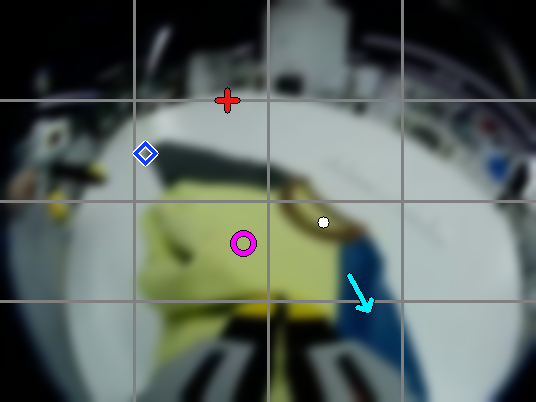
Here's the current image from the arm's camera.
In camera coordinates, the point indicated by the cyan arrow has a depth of 13.6 cm.
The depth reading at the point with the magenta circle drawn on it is 19.1 cm.
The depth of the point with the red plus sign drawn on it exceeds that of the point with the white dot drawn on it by 66.9 cm.
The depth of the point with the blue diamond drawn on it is 38.3 cm.
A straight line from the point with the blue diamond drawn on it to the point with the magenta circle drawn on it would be 44.9 cm long.
